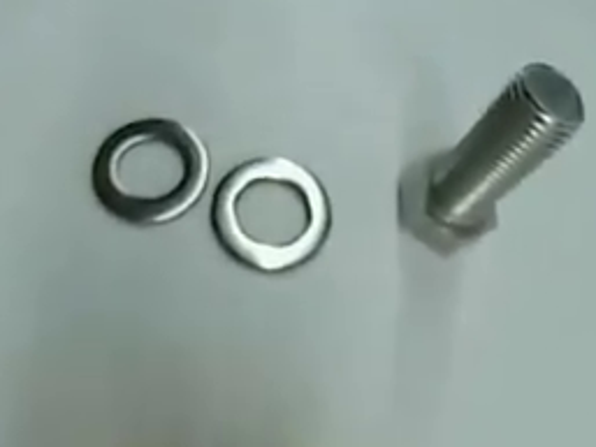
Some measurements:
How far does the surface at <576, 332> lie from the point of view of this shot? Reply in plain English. About 14.9 centimeters from the camera.
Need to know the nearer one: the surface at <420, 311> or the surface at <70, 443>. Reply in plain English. I'd say the surface at <70, 443>.
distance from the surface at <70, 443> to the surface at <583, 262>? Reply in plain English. approx 17.9 centimeters
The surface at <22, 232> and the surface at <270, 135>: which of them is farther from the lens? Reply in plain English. The surface at <270, 135> is the farther one.
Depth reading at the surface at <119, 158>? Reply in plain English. Somewhere near 14.4 centimeters.
